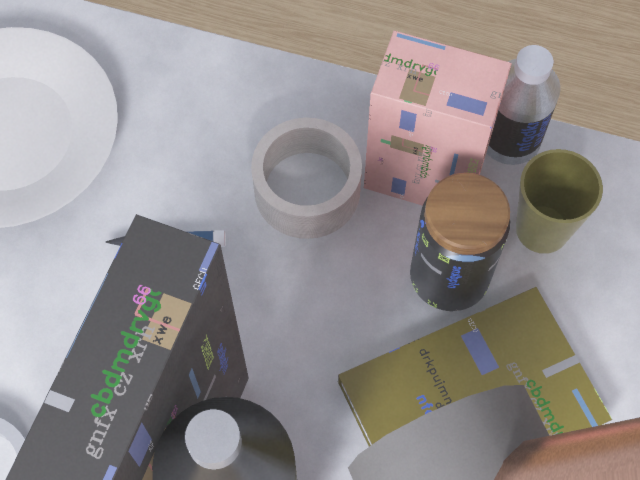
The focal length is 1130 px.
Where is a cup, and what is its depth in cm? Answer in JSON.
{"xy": [557, 197], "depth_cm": 99.8}
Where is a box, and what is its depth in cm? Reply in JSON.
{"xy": [429, 115], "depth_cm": 87.5}
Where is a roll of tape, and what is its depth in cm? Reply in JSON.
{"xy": [299, 143], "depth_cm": 102.4}
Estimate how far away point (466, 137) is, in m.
0.89
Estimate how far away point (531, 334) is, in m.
0.95
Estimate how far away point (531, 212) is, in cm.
92.8
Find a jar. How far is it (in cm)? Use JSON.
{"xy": [459, 241], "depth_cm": 85.6}
